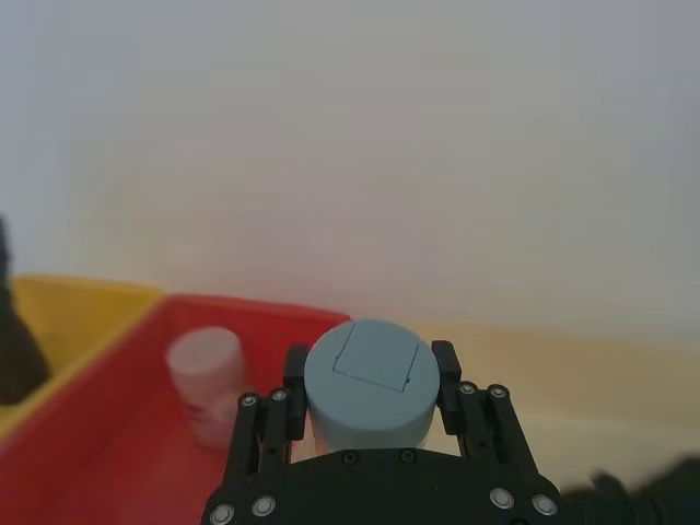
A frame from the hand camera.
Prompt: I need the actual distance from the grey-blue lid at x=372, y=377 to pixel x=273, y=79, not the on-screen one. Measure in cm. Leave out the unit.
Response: 31.8

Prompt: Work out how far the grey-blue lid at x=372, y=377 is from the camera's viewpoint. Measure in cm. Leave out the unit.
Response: 14.8

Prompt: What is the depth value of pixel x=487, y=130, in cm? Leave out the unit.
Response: 34.5

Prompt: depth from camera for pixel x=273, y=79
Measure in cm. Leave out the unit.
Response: 38.0

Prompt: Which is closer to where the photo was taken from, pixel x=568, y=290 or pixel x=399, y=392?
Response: pixel x=399, y=392

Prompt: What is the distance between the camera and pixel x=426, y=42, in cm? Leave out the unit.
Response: 32.5

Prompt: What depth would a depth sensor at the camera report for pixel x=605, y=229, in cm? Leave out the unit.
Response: 36.3

